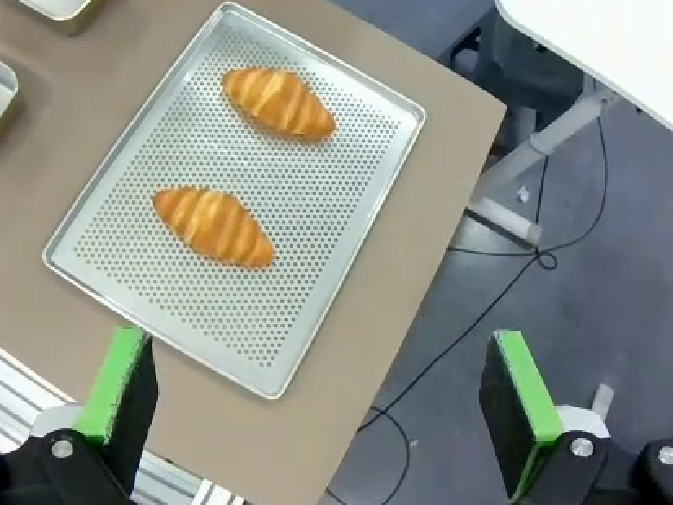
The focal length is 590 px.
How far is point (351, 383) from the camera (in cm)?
63.5
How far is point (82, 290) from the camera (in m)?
0.611
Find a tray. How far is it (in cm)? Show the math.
Location: (139, 261)
Edges: (125, 128), (354, 259)
Apparent size = √((354 − 125)² + (259 − 128)²) = 264 px
Physical size ≈ 31.2 cm
Depth = focal length × physical size / apparent size = 590 × 31.2 / 264 = 69.7 cm
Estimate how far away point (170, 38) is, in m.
0.733
